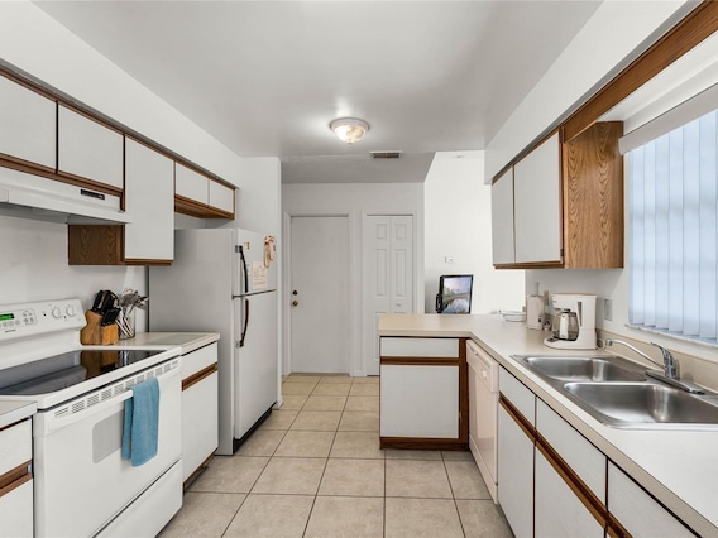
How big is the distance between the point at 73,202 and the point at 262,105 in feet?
4.02

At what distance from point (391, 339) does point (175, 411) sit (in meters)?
1.38

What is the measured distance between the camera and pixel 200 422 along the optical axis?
2384mm

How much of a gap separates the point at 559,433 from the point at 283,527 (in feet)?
4.93

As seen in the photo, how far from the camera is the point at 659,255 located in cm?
157

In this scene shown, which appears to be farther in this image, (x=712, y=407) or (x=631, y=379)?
(x=631, y=379)

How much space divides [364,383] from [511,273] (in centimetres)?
296

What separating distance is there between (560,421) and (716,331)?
0.67 m

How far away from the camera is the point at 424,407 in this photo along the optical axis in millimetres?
2641

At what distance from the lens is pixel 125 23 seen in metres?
1.64

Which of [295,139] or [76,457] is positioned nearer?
[76,457]

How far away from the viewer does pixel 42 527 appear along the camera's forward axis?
1.30 m

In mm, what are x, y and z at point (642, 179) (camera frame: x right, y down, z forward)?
(1327, -415, 1681)

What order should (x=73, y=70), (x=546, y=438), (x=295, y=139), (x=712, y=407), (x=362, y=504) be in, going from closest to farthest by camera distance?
(x=712, y=407)
(x=546, y=438)
(x=73, y=70)
(x=362, y=504)
(x=295, y=139)

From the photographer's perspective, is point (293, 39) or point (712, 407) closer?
point (712, 407)

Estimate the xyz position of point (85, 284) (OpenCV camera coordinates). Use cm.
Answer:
(-160, 9, 226)

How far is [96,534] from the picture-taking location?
151cm

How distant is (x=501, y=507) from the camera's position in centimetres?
192

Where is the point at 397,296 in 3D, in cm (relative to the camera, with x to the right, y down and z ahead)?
(49, 34, 465)

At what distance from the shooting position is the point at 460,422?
2.60 metres

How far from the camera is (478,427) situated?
232cm

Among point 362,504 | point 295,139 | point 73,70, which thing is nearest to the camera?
point 73,70

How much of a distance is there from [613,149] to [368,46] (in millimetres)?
1313
